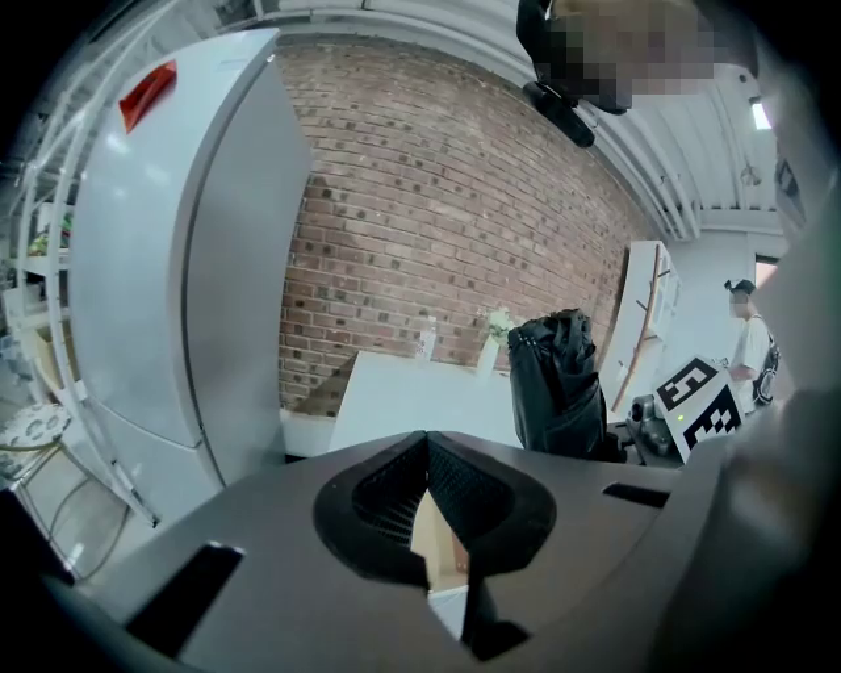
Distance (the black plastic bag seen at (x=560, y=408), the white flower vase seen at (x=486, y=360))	75.1cm.
